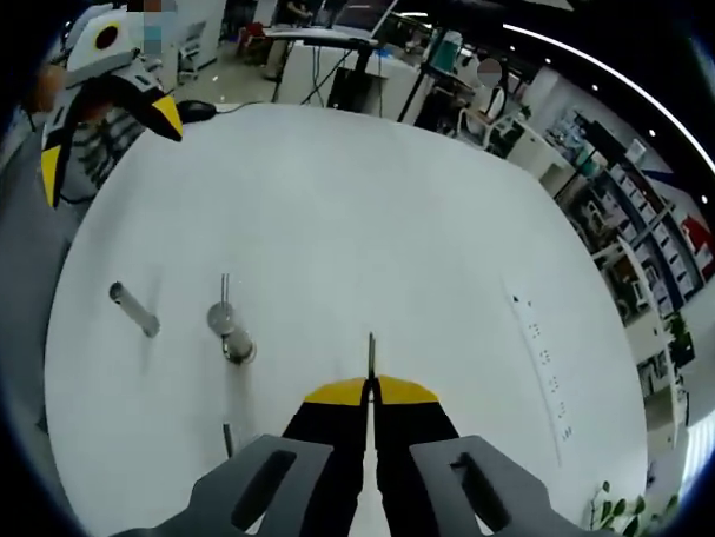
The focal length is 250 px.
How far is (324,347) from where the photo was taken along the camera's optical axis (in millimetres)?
193

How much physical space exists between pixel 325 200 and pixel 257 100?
2.671 meters

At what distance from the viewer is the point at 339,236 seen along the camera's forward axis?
0.870 feet

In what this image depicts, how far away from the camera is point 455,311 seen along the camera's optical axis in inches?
9.97

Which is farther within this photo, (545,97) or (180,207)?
(545,97)

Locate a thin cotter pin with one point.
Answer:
(372, 352)

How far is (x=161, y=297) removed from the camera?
0.168 metres

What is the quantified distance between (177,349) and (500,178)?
2.337 ft

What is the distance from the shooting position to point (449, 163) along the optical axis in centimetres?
47.7

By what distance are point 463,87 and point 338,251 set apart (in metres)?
2.061

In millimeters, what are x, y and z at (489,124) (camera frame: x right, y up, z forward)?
(1061, 1176, 1576)

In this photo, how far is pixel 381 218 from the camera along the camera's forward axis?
0.301m

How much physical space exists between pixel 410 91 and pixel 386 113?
0.276 m

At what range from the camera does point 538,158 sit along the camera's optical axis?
227.3cm

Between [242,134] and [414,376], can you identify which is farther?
[242,134]

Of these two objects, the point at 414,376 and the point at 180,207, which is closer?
the point at 414,376

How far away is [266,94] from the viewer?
7.271ft

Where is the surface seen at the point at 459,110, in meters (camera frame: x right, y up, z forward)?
(0.822, 1.291, 1.610)
